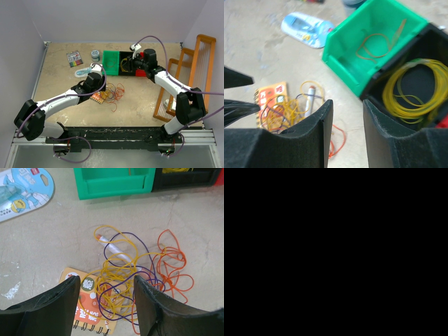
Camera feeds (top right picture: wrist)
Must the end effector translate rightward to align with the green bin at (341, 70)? No.
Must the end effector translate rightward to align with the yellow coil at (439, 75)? Yes.
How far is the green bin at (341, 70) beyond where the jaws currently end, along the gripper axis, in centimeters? 13.4 cm.
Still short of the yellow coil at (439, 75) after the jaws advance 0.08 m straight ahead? Yes.
